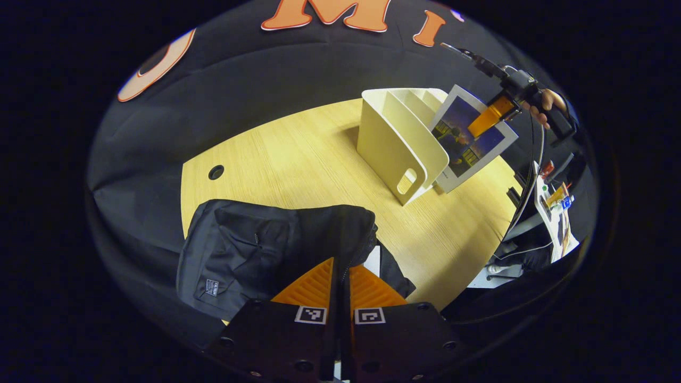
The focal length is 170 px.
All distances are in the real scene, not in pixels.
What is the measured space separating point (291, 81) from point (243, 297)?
630 millimetres

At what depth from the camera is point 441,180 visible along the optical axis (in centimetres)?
37.2

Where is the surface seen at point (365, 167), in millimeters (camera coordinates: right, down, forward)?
(70, -83, 447)

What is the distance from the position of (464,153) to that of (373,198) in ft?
0.81

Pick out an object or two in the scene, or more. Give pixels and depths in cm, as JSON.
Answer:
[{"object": "dark schoolbag", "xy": [255, 250], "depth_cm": 28.1}]

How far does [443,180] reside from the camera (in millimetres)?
367

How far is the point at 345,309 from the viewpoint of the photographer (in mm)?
74

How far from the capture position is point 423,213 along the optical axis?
386 millimetres

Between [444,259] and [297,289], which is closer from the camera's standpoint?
[297,289]

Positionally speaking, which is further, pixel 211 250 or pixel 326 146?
pixel 326 146

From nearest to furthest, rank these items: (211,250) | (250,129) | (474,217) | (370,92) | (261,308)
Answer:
(261,308) → (211,250) → (370,92) → (474,217) → (250,129)

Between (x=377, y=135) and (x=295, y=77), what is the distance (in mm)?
338

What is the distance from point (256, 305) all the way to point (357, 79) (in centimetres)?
71.0

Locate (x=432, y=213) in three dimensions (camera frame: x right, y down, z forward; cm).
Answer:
(23.8, 5.5, 38.7)

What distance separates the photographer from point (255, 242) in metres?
0.29

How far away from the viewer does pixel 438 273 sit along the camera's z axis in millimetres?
308

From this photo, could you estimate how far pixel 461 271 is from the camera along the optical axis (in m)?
0.31

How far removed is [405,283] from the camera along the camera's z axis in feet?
0.91
